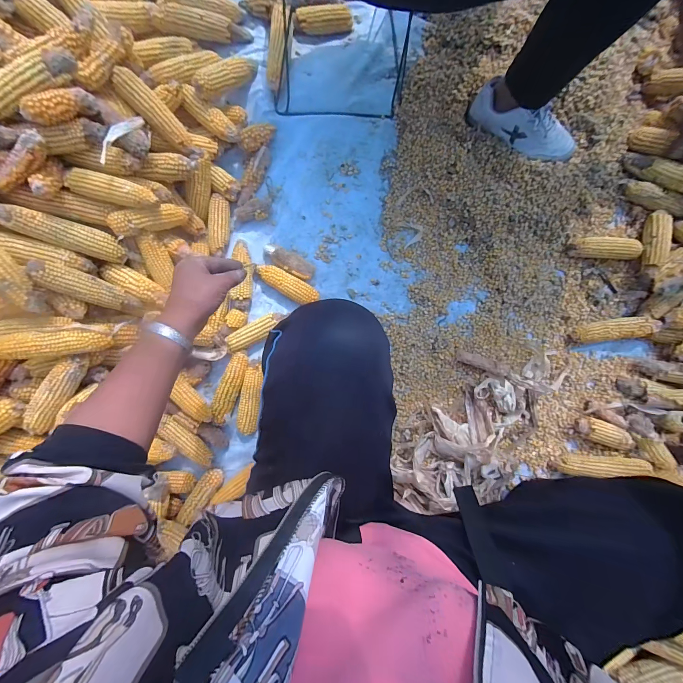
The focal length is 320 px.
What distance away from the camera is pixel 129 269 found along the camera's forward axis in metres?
0.665

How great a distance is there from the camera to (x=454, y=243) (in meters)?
0.783

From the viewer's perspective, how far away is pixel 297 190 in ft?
2.492

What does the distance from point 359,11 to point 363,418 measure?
3.253ft

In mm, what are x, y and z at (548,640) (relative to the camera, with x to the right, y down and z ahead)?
(191, 274, 293)

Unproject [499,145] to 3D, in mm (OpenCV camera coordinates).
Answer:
(367, -455, 742)

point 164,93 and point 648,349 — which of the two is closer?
point 164,93

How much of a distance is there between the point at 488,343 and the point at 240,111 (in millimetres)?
790

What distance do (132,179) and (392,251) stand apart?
1.876ft

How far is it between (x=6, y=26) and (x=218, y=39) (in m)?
0.369

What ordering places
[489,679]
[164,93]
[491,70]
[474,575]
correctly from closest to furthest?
[489,679], [474,575], [164,93], [491,70]

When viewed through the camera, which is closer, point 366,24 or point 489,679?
point 489,679

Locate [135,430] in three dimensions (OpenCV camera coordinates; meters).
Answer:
(-0.202, 0.088, 0.314)

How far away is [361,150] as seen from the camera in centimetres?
76.4

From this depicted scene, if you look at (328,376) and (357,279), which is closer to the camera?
(328,376)

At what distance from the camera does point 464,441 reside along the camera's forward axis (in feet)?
2.480

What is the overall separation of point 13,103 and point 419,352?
86.8 cm

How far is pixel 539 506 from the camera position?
47.2cm

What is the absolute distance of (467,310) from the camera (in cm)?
79.1

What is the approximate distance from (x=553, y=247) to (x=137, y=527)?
940mm

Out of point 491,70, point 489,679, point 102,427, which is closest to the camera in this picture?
point 489,679

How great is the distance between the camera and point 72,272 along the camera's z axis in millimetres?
574

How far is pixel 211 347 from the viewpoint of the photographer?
0.723m
